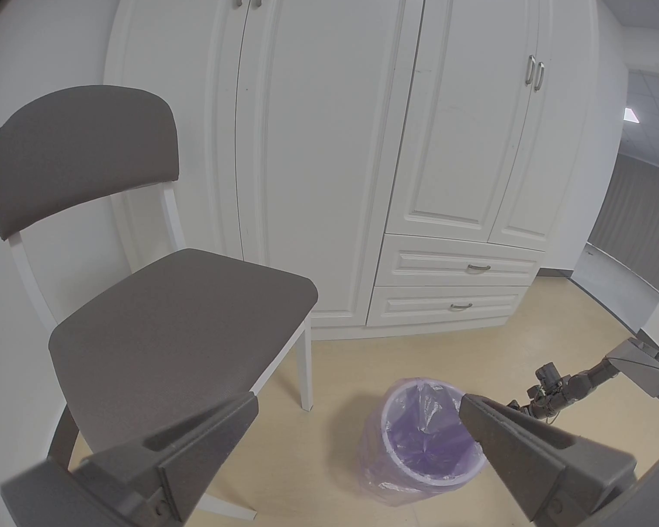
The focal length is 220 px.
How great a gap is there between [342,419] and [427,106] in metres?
0.882

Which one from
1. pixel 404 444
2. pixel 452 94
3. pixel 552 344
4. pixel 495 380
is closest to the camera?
pixel 404 444

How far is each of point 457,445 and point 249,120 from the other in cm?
84.8

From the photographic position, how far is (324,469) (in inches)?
16.85

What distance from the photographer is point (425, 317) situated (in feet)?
2.699

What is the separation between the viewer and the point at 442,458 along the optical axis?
13.29 inches

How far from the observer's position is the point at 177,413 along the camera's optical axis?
0.172 metres

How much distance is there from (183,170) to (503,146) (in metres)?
0.891

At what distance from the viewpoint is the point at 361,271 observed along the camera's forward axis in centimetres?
69.2

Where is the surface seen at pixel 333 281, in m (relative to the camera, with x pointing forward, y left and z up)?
(0.701, -0.011, -0.056)

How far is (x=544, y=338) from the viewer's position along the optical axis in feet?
2.763

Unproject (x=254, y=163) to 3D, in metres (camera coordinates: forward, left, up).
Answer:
(0.520, 0.183, 0.243)

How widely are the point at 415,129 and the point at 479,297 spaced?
704 mm

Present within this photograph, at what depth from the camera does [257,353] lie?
0.830 ft

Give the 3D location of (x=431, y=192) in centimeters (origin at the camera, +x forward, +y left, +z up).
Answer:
(58.8, -28.5, 20.8)

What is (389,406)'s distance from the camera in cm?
38.1

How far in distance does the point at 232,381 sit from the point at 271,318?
4.19 inches

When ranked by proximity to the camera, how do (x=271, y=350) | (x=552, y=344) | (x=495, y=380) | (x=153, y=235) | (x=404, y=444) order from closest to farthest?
(x=271, y=350), (x=404, y=444), (x=153, y=235), (x=495, y=380), (x=552, y=344)

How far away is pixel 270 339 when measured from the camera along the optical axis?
27.4 cm

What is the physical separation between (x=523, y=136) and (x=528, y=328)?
100.9 cm

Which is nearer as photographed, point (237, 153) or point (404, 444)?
point (404, 444)

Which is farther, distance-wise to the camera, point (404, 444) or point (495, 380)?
point (495, 380)

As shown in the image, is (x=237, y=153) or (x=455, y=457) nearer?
(x=455, y=457)
